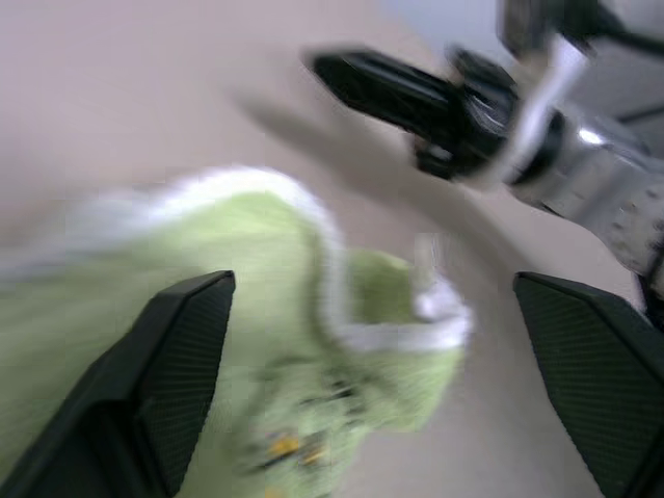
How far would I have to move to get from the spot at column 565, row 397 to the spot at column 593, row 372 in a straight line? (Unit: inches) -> 0.5in
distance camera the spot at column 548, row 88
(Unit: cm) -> 19.4cm
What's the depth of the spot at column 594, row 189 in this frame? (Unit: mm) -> 247mm
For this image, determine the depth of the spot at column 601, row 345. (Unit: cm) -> 7.1cm
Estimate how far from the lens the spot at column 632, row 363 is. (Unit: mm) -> 64mm
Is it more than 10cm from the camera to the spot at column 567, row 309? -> nope
